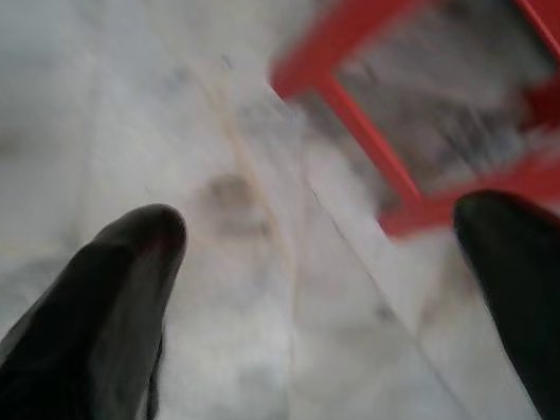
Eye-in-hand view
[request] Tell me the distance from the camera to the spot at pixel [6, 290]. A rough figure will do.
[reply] 54 centimetres.
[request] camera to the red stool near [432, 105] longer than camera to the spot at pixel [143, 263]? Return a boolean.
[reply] True
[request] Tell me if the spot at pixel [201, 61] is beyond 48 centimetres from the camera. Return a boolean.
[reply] True
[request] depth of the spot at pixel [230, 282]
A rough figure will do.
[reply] 62 centimetres.
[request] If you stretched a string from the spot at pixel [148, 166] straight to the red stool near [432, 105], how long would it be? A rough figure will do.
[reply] 55 centimetres.
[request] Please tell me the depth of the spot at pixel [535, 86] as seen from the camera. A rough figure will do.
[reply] 81 centimetres.
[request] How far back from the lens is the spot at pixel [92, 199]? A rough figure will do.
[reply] 59 centimetres.
